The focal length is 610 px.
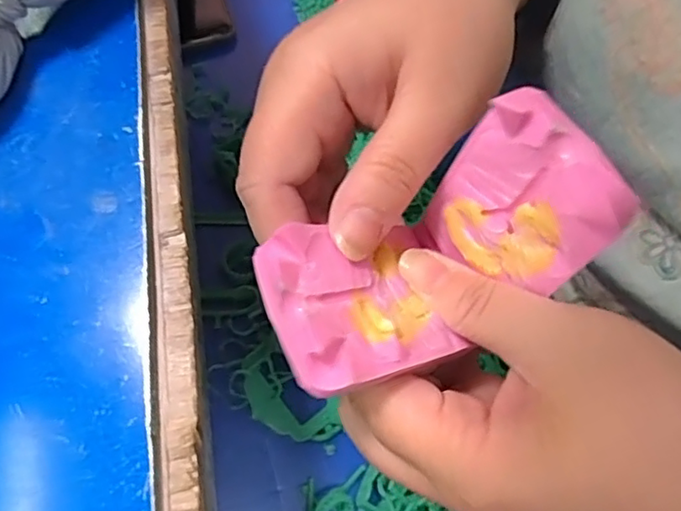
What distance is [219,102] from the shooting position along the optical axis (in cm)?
36.3

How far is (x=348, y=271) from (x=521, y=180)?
0.052 m

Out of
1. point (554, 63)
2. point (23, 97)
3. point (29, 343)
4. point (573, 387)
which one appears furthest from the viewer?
point (554, 63)

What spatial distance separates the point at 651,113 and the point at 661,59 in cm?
1.8

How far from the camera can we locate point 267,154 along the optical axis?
0.554 feet

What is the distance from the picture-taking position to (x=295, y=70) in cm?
17.0

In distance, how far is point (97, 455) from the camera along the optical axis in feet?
0.554

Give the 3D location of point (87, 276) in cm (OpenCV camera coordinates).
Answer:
(-7.7, 0.6, 18.5)

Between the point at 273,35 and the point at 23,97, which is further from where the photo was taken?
the point at 273,35

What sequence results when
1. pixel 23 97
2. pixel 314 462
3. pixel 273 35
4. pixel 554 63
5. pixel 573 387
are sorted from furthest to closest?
pixel 273 35 → pixel 314 462 → pixel 554 63 → pixel 23 97 → pixel 573 387

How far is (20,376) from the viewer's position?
0.577 ft

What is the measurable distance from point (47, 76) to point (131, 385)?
4.35 inches

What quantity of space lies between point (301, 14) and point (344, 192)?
10.21 inches

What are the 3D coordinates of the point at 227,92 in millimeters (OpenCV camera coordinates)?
(-68, -97, 366)

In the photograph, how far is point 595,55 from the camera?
8.62 inches

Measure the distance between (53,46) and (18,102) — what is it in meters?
0.023

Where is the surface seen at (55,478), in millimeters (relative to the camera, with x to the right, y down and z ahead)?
(-78, 61, 167)

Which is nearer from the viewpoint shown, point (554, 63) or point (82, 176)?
point (82, 176)

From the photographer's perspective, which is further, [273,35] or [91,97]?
[273,35]

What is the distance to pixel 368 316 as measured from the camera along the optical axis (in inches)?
6.54

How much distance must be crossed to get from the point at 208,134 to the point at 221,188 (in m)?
0.036

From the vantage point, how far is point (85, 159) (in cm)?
19.8

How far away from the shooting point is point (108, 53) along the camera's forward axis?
0.210m
